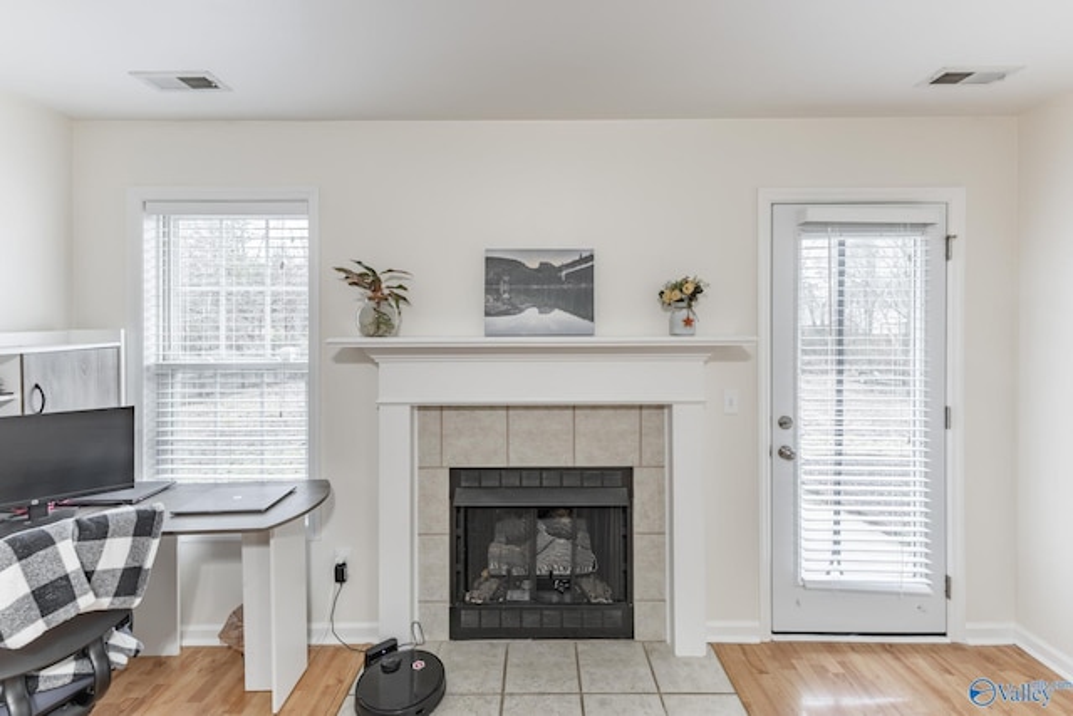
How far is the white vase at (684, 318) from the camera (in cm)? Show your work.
Endpoints: (682, 304), (682, 336)
True size ≈ 15.0 cm
Size in the image = 336 − 304 = 32 px
Focal length ≈ 620 px
Depth = focal length × true size ÷ size in the image = 620 × 15.0 ÷ 32 = 290.6 cm
